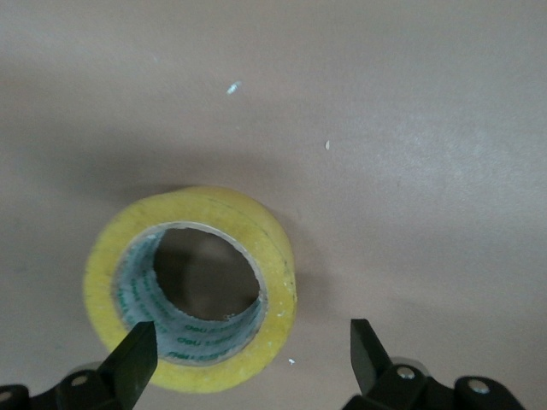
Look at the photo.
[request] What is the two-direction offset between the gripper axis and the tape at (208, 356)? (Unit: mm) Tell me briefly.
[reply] It's 26 millimetres left and 23 millimetres down.
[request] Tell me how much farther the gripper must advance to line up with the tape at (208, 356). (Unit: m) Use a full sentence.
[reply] The remaining forward travel before the fingers are even with the tape at (208, 356) is 0.012 metres.
